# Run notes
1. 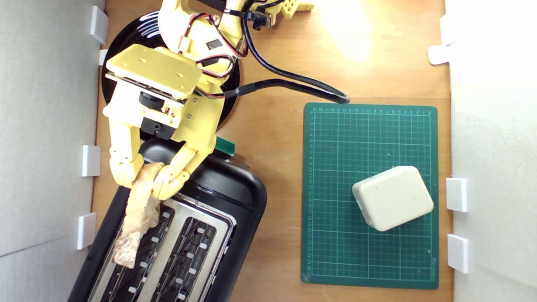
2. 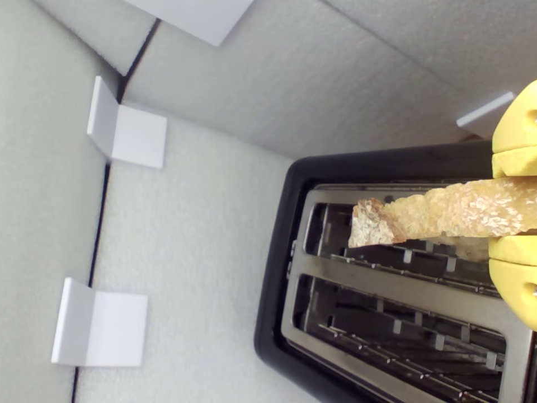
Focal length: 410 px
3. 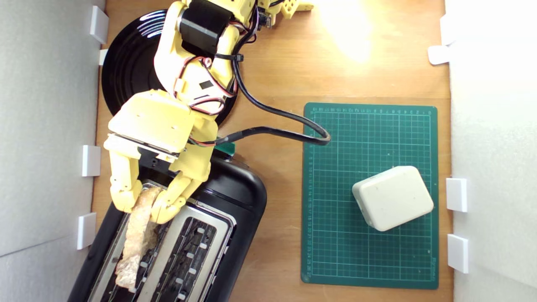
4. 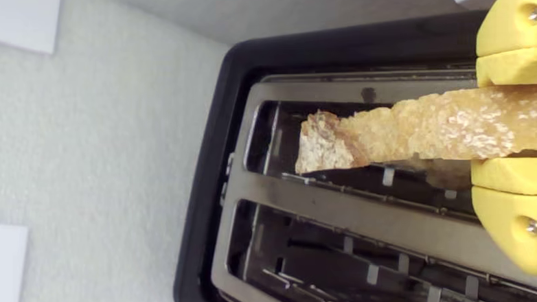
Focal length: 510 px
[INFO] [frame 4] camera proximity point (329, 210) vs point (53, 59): Point (329, 210)
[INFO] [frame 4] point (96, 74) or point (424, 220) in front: Point (424, 220)
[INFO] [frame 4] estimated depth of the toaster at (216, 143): 18.4 inches
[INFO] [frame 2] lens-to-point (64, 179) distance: 16.1 inches
